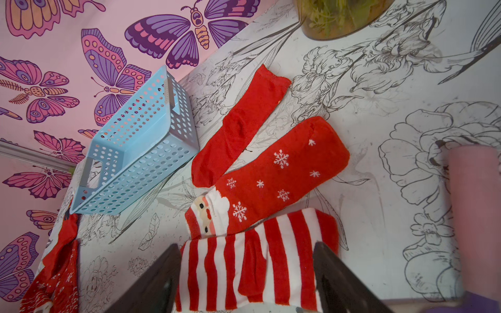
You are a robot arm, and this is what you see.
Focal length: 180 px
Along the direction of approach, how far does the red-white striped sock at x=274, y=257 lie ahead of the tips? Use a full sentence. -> The forward distance from the fingertips along the approach axis to the red-white striped sock at x=274, y=257 is 6.2 cm.
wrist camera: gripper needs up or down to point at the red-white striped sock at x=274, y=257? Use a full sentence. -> For pointing at the red-white striped sock at x=274, y=257, the required shift in the wrist image is down.
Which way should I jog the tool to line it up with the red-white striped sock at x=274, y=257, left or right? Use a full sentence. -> Measured against the claw, the red-white striped sock at x=274, y=257 lies right.
